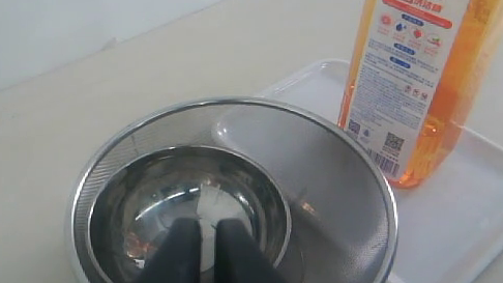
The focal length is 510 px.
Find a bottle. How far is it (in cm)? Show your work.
Position in the image: (424, 47)
Opposite edges: (362, 13), (485, 67)
Size in the image = √((485 - 362)² + (67 - 13)²) = 134 px
Actual size ≈ 9.4 cm
Depth = focal length × actual size / size in the image = 510 × 9.4 / 134 = 35.8 cm
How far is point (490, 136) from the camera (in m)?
0.488
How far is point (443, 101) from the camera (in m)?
0.369
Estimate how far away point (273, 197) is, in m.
0.353
